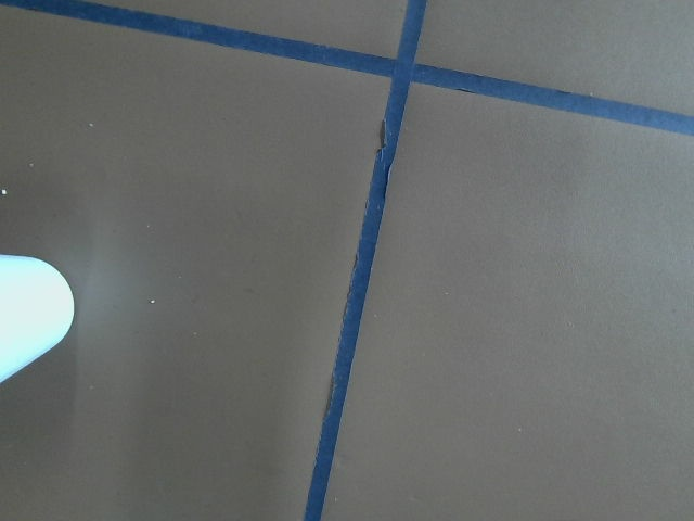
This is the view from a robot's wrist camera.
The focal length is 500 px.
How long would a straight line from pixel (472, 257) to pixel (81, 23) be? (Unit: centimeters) about 25.7 cm
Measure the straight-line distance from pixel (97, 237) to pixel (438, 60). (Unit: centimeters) about 21.9 cm
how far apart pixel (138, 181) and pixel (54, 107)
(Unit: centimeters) about 6.3 cm
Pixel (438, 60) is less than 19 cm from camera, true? no
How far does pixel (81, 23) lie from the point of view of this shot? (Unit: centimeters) about 28.0 cm
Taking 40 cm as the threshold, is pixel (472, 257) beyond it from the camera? no
